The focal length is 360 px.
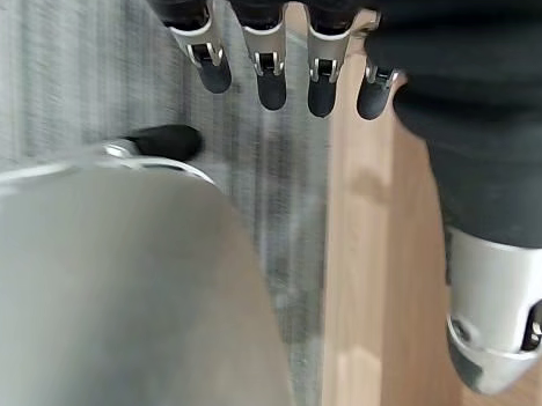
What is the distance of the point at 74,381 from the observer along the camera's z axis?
4.20 inches

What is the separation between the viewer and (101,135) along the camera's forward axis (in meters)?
0.568

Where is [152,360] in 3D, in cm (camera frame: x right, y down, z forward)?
(-3.7, 4.9, 11.7)

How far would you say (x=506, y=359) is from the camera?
73 millimetres

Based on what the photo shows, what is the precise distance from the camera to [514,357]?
0.235ft

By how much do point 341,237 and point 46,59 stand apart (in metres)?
0.535

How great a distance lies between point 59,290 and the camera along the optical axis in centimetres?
12.7

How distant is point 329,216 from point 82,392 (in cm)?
61.8

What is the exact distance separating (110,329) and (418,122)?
111 millimetres

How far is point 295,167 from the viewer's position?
67.7cm

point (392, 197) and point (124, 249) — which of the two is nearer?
point (124, 249)

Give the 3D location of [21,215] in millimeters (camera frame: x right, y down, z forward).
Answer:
(-100, 5, 154)

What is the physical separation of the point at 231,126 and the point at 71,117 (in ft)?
0.771

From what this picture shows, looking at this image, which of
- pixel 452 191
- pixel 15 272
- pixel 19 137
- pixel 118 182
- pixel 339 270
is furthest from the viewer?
pixel 339 270

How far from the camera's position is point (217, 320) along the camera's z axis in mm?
135

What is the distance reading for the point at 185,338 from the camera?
125mm

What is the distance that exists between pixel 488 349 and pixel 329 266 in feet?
2.122

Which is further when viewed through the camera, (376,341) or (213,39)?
(376,341)

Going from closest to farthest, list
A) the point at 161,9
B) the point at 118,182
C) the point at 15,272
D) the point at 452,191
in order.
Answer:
the point at 452,191 → the point at 161,9 → the point at 15,272 → the point at 118,182

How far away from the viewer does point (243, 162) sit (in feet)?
2.107

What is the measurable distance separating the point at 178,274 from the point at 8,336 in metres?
0.053

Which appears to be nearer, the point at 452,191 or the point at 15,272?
the point at 452,191

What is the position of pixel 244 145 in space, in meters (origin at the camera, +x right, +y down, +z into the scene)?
(-0.045, -0.103, 0.639)
